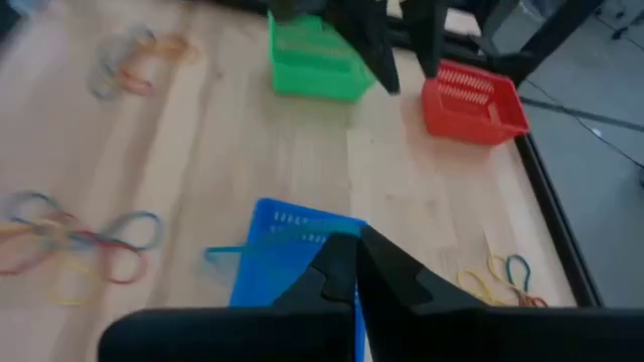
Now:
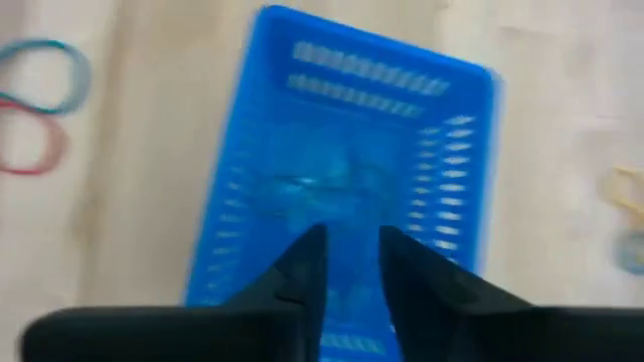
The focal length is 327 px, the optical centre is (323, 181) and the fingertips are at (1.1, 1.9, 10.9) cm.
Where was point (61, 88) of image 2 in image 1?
[148, 236]
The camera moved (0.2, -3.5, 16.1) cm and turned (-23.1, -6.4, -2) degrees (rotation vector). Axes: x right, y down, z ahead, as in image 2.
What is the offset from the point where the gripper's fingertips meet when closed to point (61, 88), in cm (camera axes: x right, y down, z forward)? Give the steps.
Match in image 1: (148, 236)
Lens distortion: small
Without the rotation = (148, 236) rotated by (23.1, 6.4, 2) degrees = (191, 97)
Disparity in x = 191 − 61 = 130 px
Pixels from centre = 191 − 323 = -132 px
Depth = (focal length × move right − pixels from centre × move ahead) ÷ disparity = (327 × 0.2 − (-132) × 16.1) ÷ 130 = (65.4 − (-2125.2)) ÷ 130 = 2190.6 ÷ 130 = 16.9 cm
Right of the camera ≈ -13.7 cm
Down from the camera ≈ -4.9 cm
Offset = (right, down, depth) − fingertips = (-13.7, -4.9, 16.9) − (1.1, 1.9, 10.9) = (-14.8, -6.8, 6.0) cm
If I closed now, would that point be between the fingertips? no
